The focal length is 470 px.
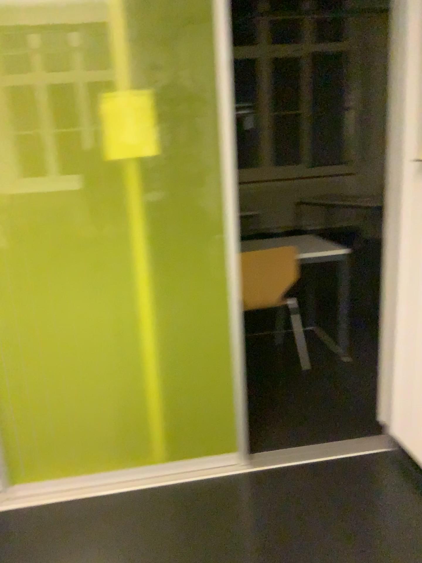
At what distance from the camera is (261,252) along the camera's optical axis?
108 inches

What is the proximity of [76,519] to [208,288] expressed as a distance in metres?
1.05

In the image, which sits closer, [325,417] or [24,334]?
[24,334]

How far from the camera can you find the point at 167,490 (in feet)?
6.51

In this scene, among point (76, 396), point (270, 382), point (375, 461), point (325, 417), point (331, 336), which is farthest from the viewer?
point (331, 336)

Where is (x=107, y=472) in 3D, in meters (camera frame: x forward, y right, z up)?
(2.05, -0.45, -0.86)

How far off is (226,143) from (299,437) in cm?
143

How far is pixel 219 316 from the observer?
6.37 feet

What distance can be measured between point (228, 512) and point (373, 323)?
85.4 inches

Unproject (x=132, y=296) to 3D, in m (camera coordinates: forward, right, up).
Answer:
(1.89, -0.31, -0.09)

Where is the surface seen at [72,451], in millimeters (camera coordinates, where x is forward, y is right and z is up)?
(2008, -586, -747)

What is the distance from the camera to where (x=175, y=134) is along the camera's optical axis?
1.76 metres

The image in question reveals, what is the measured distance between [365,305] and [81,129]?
2.94 m

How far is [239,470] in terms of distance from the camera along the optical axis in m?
2.08

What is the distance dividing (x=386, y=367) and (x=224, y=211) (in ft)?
4.30

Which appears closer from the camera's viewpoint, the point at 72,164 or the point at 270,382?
the point at 72,164

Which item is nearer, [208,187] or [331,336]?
[208,187]

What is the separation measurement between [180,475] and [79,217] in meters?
1.19

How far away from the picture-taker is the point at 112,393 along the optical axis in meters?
1.98

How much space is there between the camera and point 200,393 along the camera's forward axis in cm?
204

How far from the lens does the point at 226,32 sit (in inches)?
66.6

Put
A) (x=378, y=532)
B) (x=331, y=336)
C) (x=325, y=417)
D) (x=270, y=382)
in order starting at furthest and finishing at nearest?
(x=331, y=336) → (x=270, y=382) → (x=325, y=417) → (x=378, y=532)

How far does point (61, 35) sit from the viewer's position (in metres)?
1.63
